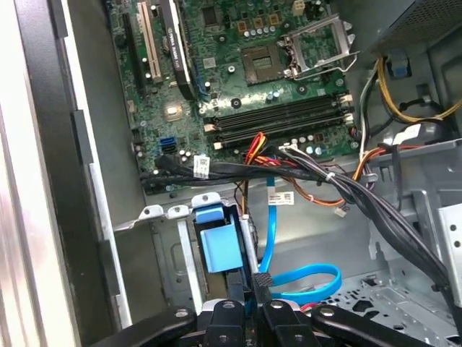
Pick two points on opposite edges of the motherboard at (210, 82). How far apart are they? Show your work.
Real size ≈ 24.6 cm
Edge pixels: (123, 88), (343, 75)
Apparent size = √((343 − 123)² + (88 − 75)²) = 220 px
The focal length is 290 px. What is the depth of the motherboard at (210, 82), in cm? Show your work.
Distance = focal length × real size / apparent size = 290 × 24.6 / 220 = 32.4 cm
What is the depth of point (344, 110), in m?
0.302
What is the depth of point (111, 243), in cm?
16.3
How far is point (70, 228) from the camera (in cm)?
15.6
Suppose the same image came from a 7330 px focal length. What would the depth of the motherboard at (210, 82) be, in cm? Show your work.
Distance = focal length × real size / apparent size = 7330 × 24.6 / 220 = 819.6 cm
